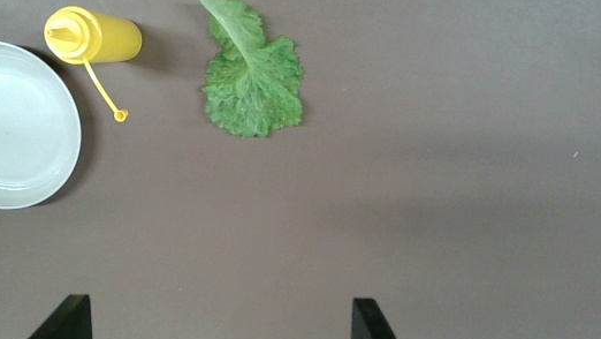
Prompt: With the camera turned upside down around its lens axis, which side of the yellow squeeze bottle at <86, 37> would the green lettuce leaf be on, right or left? Format: JSON
Response: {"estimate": "left"}

Prompt: Seen from the camera, does reaching the yellow squeeze bottle at <86, 37> from its left put the hand between the green lettuce leaf and the yellow squeeze bottle at <86, 37>? Format: JSON
Response: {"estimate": "no"}

